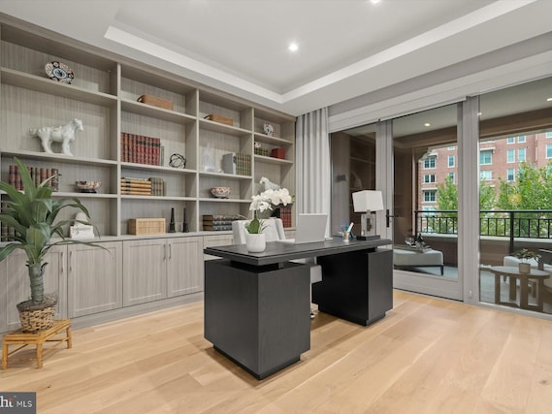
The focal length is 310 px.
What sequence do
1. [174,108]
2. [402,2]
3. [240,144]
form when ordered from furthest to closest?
1. [240,144]
2. [174,108]
3. [402,2]

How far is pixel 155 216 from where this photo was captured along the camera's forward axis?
3.77m

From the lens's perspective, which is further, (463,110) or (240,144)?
(240,144)

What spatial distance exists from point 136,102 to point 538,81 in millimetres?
4104

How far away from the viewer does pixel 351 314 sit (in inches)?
114

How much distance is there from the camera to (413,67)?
11.0ft

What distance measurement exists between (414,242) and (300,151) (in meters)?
2.27

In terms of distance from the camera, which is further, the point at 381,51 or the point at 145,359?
the point at 381,51

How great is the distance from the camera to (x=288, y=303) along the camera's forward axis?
6.69 feet

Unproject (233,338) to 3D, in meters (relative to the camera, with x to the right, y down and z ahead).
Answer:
(-0.29, 0.89, 2.07)

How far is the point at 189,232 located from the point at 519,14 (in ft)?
12.5

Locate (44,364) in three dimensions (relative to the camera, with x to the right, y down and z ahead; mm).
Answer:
(-1600, 1085, 2138)

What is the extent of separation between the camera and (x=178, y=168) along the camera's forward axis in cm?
371

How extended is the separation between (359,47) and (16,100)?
3458 millimetres

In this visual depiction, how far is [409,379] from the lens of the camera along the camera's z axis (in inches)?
75.3

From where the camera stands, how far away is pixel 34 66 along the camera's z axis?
2.96 m

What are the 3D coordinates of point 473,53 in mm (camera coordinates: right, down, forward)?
(1990, -1541, 3061)

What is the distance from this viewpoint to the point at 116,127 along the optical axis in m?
3.21

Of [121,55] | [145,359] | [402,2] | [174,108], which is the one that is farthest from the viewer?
[174,108]

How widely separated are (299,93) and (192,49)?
151 centimetres

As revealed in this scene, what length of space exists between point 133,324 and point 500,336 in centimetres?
324

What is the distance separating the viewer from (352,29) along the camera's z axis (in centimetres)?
306

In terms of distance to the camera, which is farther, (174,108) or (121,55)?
(174,108)
